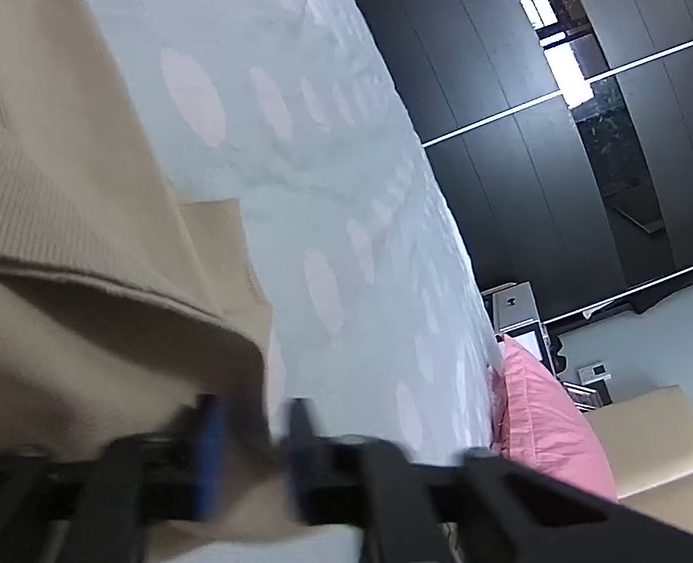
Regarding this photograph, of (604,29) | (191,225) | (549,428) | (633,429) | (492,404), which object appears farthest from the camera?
(604,29)

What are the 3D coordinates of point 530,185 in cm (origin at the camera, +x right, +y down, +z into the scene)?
(78.3, -39.5, 234.5)

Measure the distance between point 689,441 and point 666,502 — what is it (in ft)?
0.794

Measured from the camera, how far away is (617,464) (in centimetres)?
137.5

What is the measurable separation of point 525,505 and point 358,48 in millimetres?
1120

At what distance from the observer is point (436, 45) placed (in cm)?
226.3

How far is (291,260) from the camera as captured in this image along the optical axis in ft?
1.381

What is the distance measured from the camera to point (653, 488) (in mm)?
1230

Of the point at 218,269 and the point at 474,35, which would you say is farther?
the point at 474,35

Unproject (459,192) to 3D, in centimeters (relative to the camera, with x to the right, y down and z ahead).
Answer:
(48.1, -36.9, 240.7)

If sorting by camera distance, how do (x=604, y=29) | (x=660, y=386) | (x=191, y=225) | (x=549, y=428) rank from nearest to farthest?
(x=191, y=225)
(x=549, y=428)
(x=660, y=386)
(x=604, y=29)

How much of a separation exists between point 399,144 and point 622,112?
157.2cm

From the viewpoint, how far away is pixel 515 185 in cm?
235.5

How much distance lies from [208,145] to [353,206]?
295 mm

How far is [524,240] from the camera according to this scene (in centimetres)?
240.9

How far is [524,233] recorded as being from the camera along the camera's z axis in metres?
2.401

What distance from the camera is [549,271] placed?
2425mm

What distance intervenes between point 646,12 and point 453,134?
40.78 inches

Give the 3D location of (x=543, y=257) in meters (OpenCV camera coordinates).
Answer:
(0.856, -0.102, 2.411)

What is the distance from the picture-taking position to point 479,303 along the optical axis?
1.491 metres

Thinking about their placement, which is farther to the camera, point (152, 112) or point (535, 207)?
point (535, 207)

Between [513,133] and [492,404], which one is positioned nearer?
[492,404]

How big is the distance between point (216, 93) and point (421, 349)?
0.435 meters
